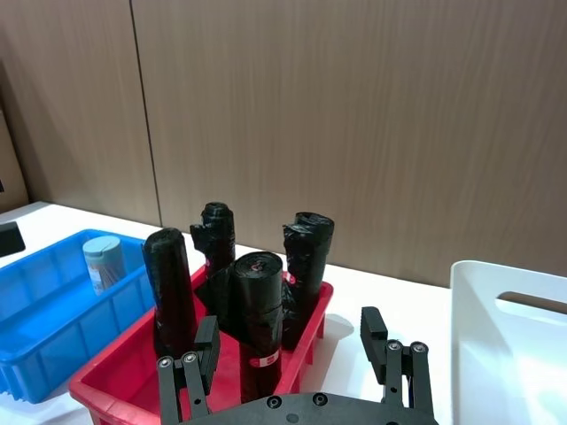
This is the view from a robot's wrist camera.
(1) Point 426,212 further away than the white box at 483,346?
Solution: yes
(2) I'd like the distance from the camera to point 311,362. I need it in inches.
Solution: 16.0in
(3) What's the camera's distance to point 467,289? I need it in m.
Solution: 0.412m
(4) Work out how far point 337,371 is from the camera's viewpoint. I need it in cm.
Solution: 40.4cm
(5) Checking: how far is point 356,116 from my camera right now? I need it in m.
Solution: 0.516m
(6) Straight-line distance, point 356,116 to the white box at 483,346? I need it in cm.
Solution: 35.0cm
